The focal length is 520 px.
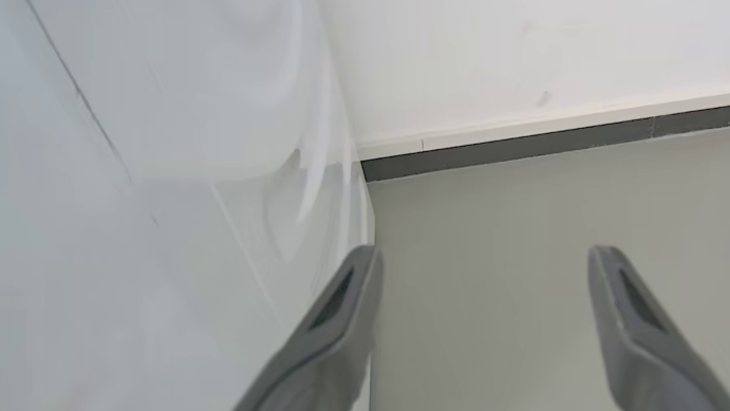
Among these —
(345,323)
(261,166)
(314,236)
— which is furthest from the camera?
(314,236)

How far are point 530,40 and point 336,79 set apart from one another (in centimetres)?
29.9

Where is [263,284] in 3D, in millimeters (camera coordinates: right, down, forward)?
(-60, 48, 336)

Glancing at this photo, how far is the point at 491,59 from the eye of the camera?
0.807 m

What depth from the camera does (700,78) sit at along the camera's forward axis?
786 millimetres

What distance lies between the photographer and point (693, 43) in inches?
29.76

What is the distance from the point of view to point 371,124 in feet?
2.912

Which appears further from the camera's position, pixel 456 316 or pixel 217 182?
pixel 456 316

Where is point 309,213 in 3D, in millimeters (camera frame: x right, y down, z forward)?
(-46, 7, 470)

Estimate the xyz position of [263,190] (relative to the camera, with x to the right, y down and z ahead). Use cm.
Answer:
(-6.5, -1.0, 36.9)

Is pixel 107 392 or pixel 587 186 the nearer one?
pixel 107 392

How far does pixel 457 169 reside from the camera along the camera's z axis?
0.913 m

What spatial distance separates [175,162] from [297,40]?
12.93 inches

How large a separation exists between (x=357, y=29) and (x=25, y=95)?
653 millimetres

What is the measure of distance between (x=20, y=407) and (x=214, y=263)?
13.6 cm

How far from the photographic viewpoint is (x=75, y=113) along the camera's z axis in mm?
204

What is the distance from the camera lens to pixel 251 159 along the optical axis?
35.9cm

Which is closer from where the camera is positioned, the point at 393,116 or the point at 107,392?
the point at 107,392

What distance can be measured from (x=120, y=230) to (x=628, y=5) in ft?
2.514

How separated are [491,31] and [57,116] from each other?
0.690 metres

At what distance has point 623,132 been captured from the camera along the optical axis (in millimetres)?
845

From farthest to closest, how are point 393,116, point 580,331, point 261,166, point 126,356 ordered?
point 393,116 → point 580,331 → point 261,166 → point 126,356

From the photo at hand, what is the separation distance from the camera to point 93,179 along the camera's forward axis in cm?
21.9
